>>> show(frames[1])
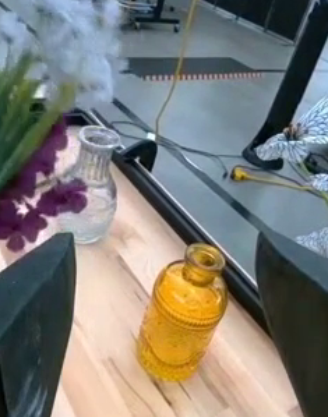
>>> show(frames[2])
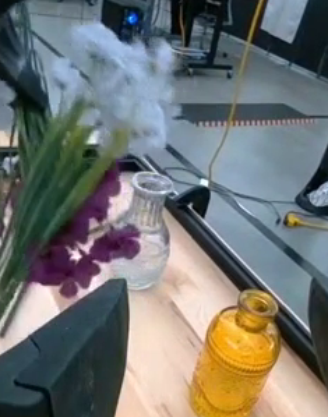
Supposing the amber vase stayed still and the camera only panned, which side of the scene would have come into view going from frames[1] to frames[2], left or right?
left
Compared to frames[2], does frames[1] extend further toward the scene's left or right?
right
